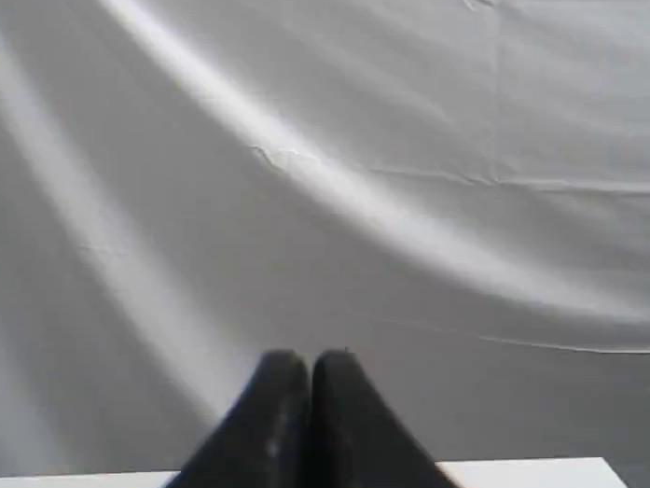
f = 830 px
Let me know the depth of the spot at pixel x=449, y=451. 1.068 meters
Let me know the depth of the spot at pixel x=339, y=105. 0.965 meters
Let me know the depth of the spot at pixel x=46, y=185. 0.897 meters
